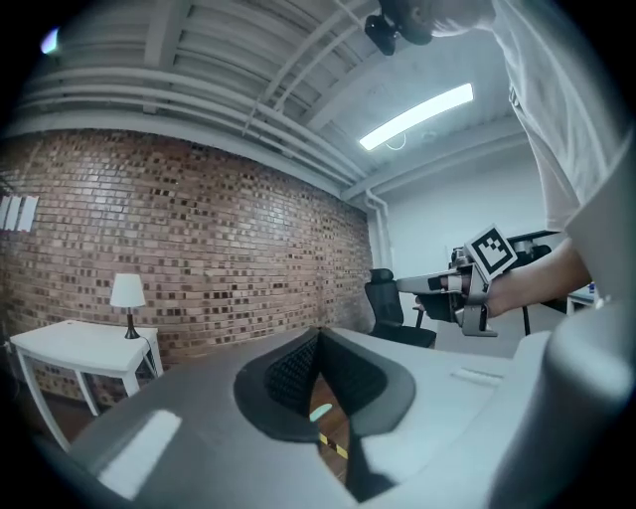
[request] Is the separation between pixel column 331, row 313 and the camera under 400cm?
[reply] yes
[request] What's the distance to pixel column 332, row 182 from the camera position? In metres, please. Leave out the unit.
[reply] 2.292
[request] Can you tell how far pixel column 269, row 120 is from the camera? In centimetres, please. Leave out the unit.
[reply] 129.2
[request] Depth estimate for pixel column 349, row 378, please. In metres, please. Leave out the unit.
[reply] 0.070
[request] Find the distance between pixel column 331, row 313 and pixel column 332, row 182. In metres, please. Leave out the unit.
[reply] 1.980
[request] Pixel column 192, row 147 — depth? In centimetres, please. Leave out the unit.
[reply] 97.2
